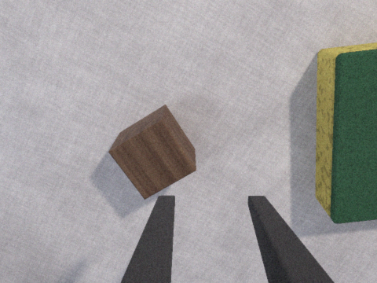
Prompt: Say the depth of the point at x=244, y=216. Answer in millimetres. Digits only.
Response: 256

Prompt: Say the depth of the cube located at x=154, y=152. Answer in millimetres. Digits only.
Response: 197

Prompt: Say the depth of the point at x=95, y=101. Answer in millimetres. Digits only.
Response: 224

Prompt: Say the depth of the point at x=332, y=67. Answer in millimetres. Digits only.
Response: 193

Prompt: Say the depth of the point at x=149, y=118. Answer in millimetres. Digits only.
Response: 214

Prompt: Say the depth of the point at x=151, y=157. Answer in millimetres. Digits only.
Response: 198

